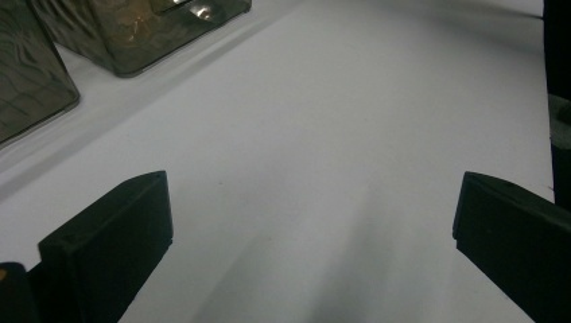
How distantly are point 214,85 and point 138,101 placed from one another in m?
0.05

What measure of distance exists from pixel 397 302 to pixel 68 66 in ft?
0.81

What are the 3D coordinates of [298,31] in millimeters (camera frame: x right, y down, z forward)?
(12, -119, 268)

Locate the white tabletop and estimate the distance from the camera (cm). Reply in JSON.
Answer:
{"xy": [350, 135], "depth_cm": 19.0}

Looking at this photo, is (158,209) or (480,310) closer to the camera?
(158,209)

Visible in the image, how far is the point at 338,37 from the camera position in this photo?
0.27m

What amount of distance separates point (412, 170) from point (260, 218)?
98mm

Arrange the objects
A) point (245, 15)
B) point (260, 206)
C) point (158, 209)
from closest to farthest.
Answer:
1. point (158, 209)
2. point (260, 206)
3. point (245, 15)

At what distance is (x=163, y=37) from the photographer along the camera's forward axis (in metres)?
0.20

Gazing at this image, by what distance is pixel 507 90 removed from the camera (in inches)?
9.64

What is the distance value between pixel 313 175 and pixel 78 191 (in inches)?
4.72

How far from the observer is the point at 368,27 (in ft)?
0.95

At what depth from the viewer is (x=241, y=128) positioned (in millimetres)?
182

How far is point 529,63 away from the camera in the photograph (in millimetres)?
279

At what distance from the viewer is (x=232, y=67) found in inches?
8.69

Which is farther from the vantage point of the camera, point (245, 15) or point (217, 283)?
point (245, 15)

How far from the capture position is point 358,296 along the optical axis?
12.7 centimetres

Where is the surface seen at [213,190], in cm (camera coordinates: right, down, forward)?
(-3.8, 1.5, 15.2)
